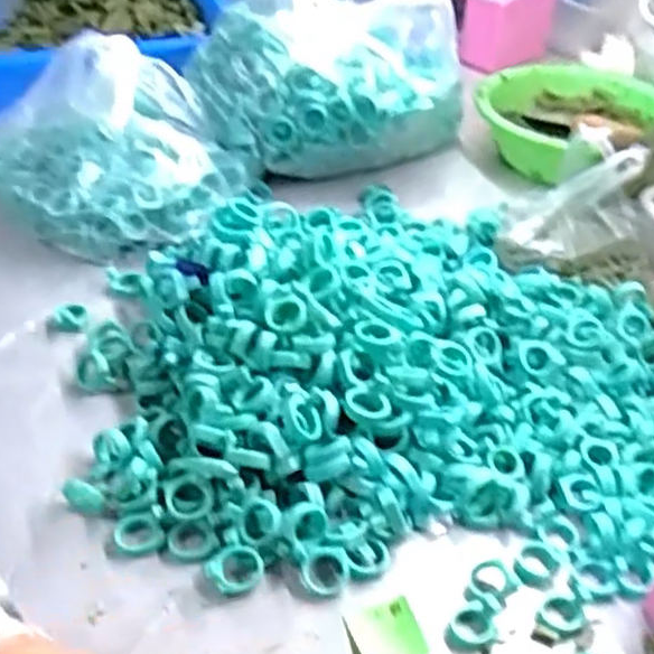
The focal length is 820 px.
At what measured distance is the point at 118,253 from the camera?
0.73 m

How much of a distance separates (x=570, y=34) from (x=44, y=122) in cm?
74.2

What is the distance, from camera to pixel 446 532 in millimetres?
505

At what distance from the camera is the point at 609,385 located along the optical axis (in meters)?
0.58

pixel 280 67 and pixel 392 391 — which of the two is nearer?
pixel 392 391

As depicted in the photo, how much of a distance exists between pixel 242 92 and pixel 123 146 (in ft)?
0.39

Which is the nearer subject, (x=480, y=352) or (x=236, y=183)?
(x=480, y=352)

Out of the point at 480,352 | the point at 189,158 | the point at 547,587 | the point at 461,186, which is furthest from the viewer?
the point at 461,186

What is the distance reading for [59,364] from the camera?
0.61 meters

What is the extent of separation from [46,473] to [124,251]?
25.2cm

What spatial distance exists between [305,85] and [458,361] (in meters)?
0.33

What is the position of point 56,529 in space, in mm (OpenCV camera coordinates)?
(-167, 125, 489)

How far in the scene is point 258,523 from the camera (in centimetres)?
48.9

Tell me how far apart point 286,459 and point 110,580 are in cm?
12.6

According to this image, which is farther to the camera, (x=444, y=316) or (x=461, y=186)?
(x=461, y=186)

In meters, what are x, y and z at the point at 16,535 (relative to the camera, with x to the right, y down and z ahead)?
(-0.190, 0.129, 0.484)

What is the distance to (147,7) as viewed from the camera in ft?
3.75

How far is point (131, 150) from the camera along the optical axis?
29.54 inches

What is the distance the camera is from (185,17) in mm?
1096

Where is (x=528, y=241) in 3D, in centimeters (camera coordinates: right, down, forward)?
(17.0, -6.8, 71.8)

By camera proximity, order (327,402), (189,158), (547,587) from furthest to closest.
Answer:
1. (189,158)
2. (327,402)
3. (547,587)

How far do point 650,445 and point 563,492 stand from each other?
7.2 centimetres

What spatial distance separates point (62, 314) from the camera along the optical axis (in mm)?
649
